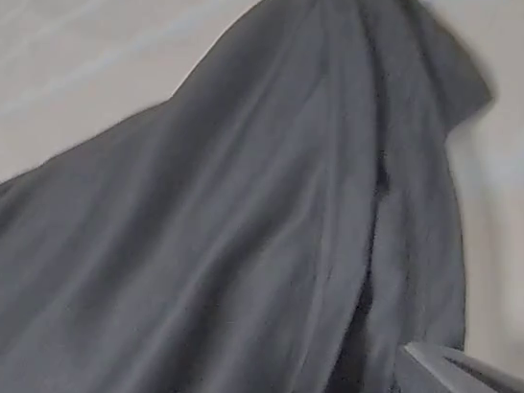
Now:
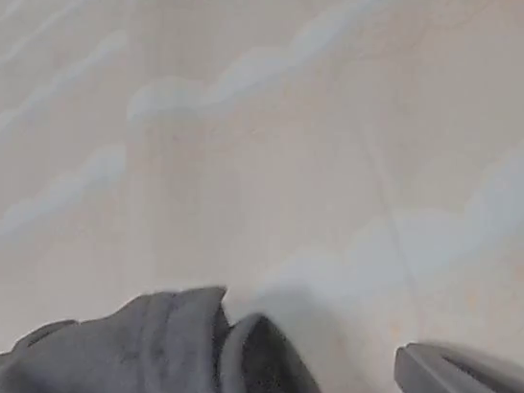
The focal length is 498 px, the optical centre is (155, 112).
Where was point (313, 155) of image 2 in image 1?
out of view
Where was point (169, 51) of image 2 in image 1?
out of view
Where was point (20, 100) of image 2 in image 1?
out of view
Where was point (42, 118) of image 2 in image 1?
out of view
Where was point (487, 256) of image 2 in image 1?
out of view
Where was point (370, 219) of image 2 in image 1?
out of view
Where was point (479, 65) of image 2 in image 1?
out of view
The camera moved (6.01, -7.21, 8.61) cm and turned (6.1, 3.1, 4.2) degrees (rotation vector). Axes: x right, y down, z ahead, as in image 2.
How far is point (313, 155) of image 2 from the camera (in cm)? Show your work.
In image 1: out of view, so can't triangulate
Estimated depth ~ 12.8 cm
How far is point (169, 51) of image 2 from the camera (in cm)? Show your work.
In image 1: out of view, so can't triangulate
Estimated depth ~ 20.0 cm
